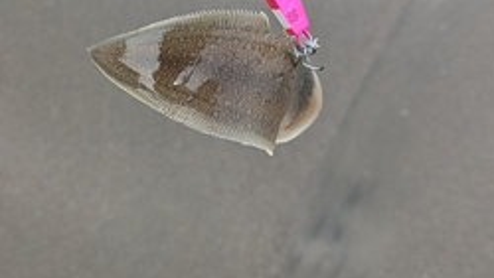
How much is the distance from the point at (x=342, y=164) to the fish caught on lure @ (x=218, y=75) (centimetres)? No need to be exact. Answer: Around 7 cm, point to point.
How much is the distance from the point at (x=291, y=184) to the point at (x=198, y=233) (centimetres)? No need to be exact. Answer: Around 4 cm, point to point.
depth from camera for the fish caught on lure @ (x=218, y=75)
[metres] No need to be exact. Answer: Maybe 0.33 m.
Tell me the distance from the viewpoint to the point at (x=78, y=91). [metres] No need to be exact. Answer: 0.38 m, roughly.
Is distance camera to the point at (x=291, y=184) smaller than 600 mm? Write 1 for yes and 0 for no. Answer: 1
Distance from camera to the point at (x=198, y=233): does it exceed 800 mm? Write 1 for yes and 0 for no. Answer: 0
